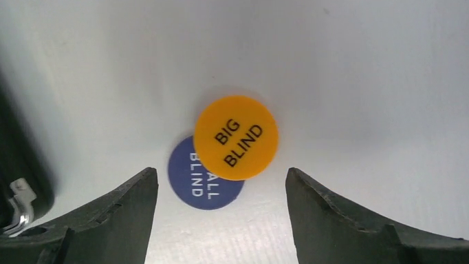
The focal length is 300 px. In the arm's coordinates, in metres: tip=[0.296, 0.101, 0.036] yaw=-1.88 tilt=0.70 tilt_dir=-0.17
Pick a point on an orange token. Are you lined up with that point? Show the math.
Orange token: at (236, 129)
Where the gripper would land if lowered straight down: (226, 161)
Error right in the image ≈ 0.005 m
Error up in the image ≈ 0.018 m
Image right, in the arm's axes = (cos(yaw), sin(yaw)) = (cos(-1.88), sin(-1.88)) = (-0.304, -0.953)
Image up, in the arm's axes = (-sin(yaw), cos(yaw)) = (0.953, -0.304)
Move = error right × image right + error up × image up = 0.005 × (-0.304, -0.953) + 0.018 × (0.953, -0.304) = (0.016, -0.010) m
Goal = tip + move = (0.296, 0.101) + (0.016, -0.010) = (0.312, 0.091) m
Distance to move = √(0.016² + (-0.010)²) = 0.019 m
Lined up (within 0.02 m)? 0.019 < 0.02, so yes
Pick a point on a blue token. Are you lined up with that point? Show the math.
Blue token: at (203, 190)
Where the gripper would land if lowered straight down: (226, 161)
Error right in the image ≈ -0.015 m
Error up in the image ≈ -0.019 m
Image right, in the arm's axes = (cos(yaw), sin(yaw)) = (cos(-1.88), sin(-1.88)) = (-0.304, -0.953)
Image up, in the arm's axes = (-sin(yaw), cos(yaw)) = (0.953, -0.304)
Move = error right × image right + error up × image up = -0.015 × (-0.304, -0.953) + (-0.019) × (0.953, -0.304) = (-0.014, 0.020) m
Goal = tip + move = (0.296, 0.101) + (-0.014, 0.020) = (0.282, 0.121) m
Distance to move = √((-0.014)² + 0.020²) = 0.024 m
Lined up (within 0.02 m)? 0.024 ≥ 0.02, so no
